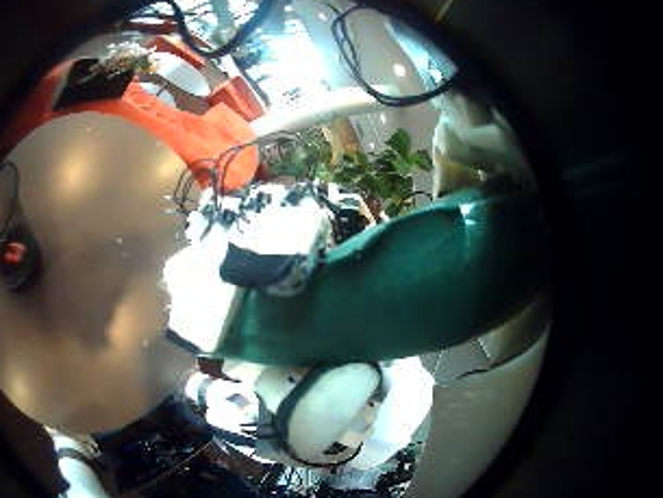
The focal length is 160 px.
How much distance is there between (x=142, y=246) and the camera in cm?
22.5

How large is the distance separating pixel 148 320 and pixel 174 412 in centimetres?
33.2

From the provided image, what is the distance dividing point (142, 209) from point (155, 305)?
27.8 centimetres

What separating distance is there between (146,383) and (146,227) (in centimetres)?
42.8

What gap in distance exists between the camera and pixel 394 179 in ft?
4.778

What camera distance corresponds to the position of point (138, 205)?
225mm

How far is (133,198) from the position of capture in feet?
0.696

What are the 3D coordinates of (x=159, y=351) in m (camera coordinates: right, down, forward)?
(-0.402, 0.250, 0.192)

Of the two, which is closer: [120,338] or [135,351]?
[120,338]

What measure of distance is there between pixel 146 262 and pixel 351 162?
217.9 centimetres

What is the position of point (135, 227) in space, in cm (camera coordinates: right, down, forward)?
(-46.9, -8.9, 21.3)

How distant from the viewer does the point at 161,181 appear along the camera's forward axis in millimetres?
314

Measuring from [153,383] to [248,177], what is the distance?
1988 mm

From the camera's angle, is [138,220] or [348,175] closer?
[138,220]

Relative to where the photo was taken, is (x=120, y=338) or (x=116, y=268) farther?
(x=116, y=268)

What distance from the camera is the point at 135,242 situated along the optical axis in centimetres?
20.8

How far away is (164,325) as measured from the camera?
232 millimetres

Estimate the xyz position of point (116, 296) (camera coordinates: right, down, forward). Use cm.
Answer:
(-44.1, 8.2, 12.7)

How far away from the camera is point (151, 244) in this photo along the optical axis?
253mm

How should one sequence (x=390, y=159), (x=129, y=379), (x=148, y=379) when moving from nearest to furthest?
1. (x=129, y=379)
2. (x=148, y=379)
3. (x=390, y=159)

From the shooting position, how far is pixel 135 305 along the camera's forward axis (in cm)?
17.0

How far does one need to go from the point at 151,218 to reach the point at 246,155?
187.1 centimetres

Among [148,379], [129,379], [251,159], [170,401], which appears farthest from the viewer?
[251,159]
